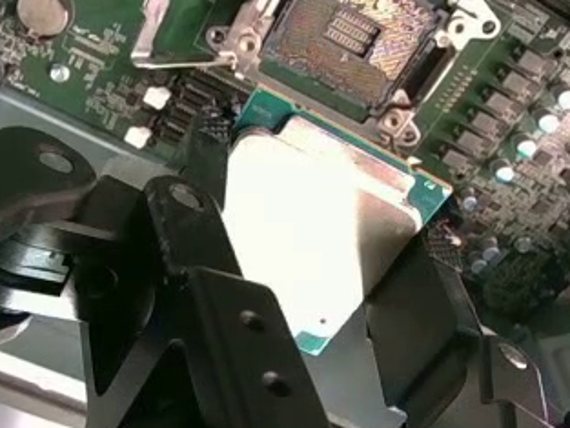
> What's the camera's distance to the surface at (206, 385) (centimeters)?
about 8 centimeters
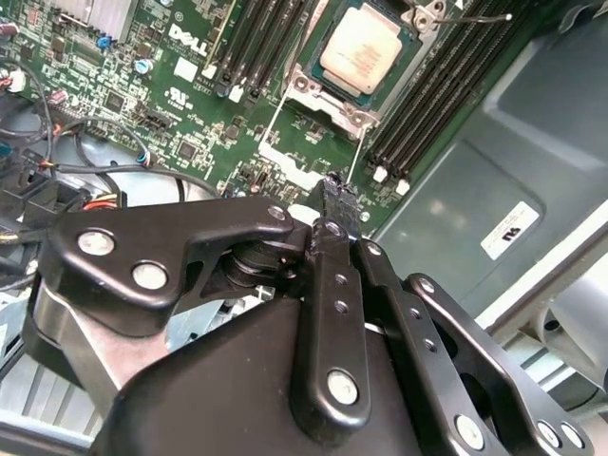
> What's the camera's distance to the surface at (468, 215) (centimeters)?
about 22 centimeters
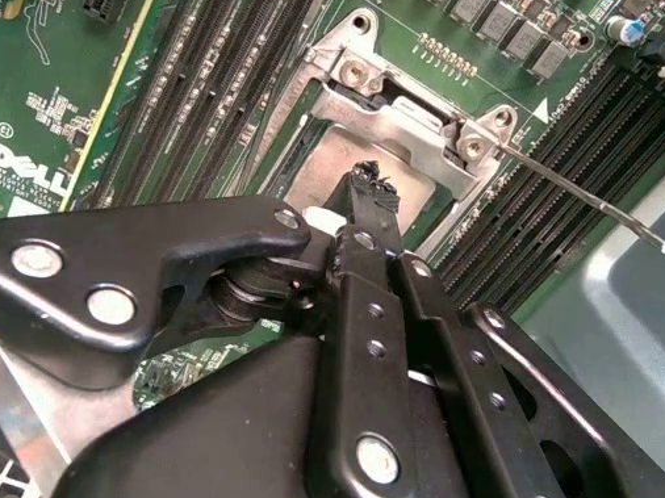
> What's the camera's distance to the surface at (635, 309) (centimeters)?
about 18 centimeters
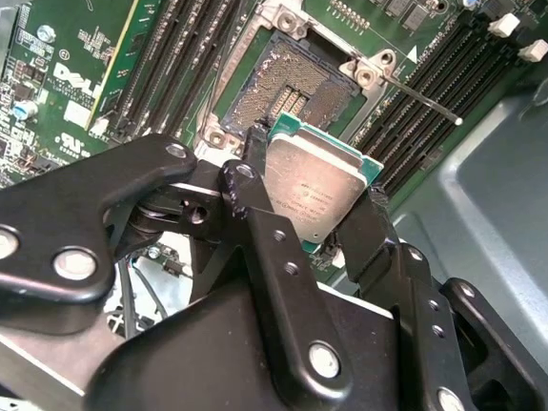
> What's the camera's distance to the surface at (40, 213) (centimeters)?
about 7 centimeters
